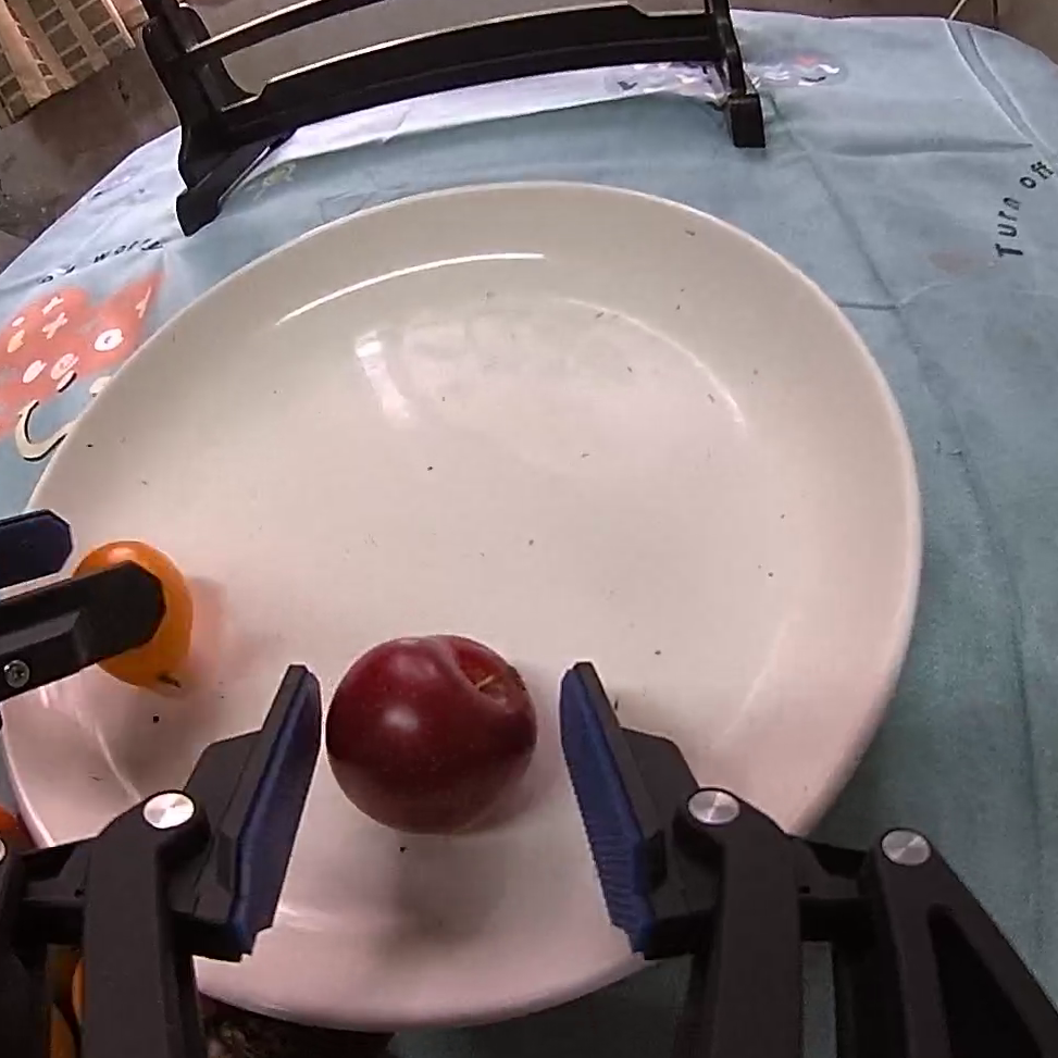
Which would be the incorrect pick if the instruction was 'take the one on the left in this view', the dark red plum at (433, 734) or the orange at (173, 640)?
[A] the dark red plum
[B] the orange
A
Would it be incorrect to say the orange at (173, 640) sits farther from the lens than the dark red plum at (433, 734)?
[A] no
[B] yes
A
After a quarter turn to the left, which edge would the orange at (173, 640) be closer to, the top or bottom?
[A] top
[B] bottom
B
